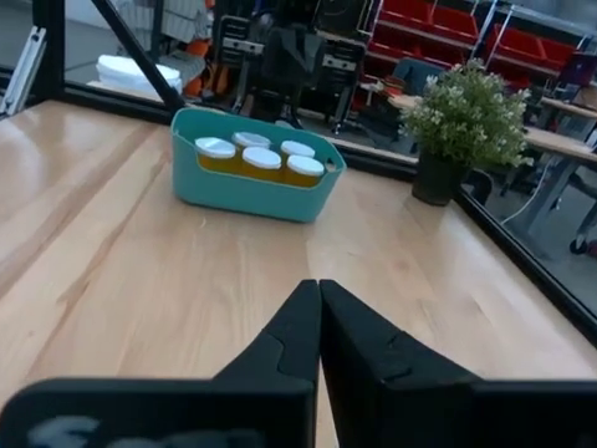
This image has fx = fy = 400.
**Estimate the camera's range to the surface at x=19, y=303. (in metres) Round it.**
0.27

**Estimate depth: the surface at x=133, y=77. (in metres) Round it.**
2.04

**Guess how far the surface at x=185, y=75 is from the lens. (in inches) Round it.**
103

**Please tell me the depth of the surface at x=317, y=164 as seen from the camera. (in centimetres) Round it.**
49

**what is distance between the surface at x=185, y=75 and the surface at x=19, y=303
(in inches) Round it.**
104

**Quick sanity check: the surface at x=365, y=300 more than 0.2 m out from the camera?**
yes

